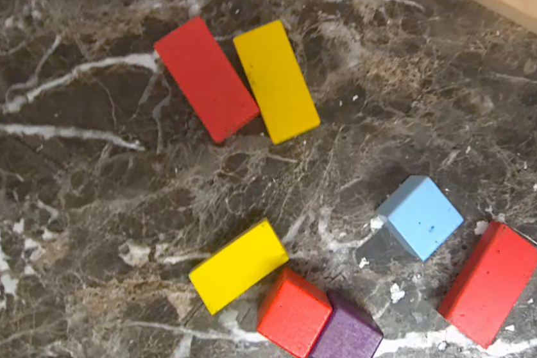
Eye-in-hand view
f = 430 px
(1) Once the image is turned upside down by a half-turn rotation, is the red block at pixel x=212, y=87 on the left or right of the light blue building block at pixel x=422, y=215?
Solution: right
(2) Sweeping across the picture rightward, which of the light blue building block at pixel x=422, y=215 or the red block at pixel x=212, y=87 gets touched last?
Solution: the light blue building block
